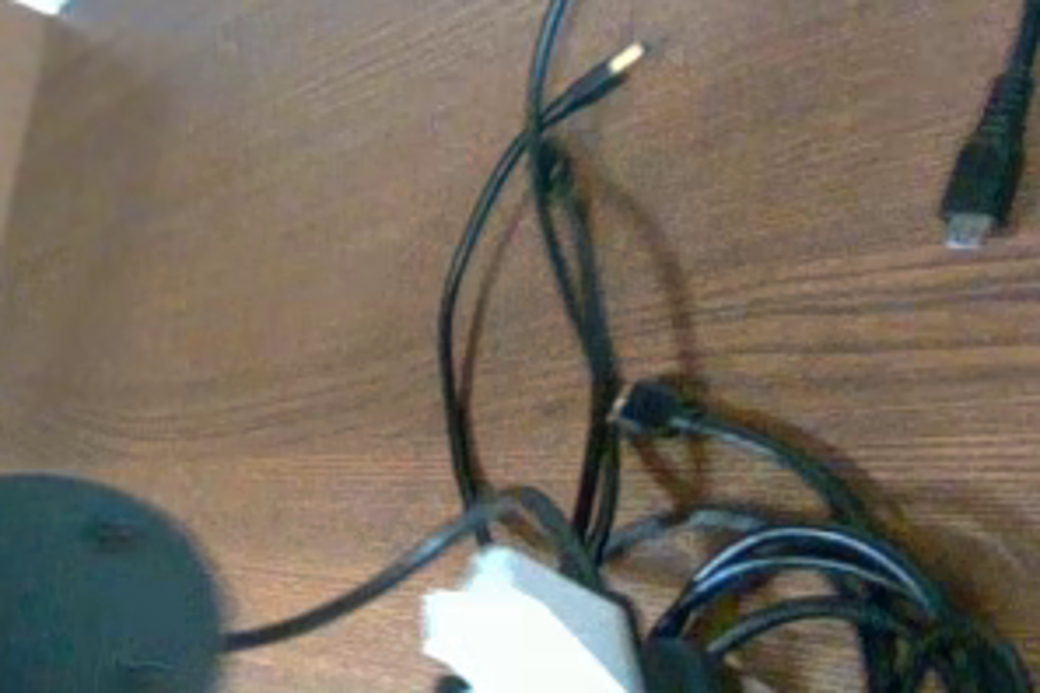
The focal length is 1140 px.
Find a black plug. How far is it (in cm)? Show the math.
Pixel: (989, 166)
Opposite edges: (965, 247), (1015, 72)
Span in the image = √((1015 − 965)² + (247 − 72)²) = 182 px
Real span ≈ 4.6 cm
Depth = focal length × real span / span in the image = 1140 × 4.6 / 182 = 28.8 cm
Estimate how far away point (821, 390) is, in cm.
31.7
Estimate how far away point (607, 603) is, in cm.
19.5
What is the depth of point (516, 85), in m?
0.460
